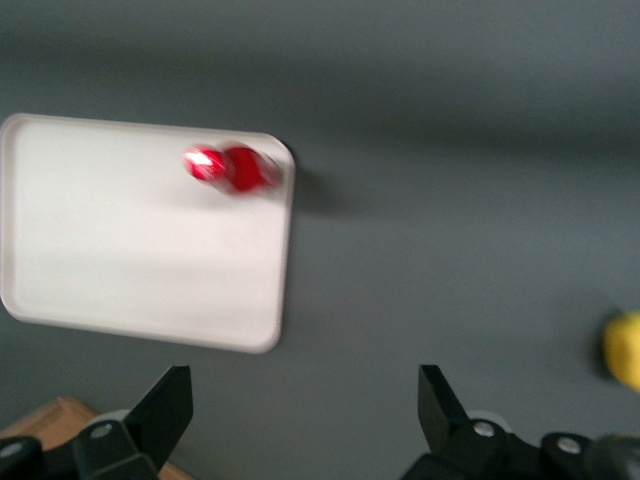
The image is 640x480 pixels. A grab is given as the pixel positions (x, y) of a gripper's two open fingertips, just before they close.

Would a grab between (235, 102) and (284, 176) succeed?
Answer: No

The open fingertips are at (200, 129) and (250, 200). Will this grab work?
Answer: Yes

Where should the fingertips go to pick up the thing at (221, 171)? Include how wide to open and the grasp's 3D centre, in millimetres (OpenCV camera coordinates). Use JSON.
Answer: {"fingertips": [[208, 126], [242, 205]], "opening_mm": 79, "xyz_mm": [-91, -68, 354]}

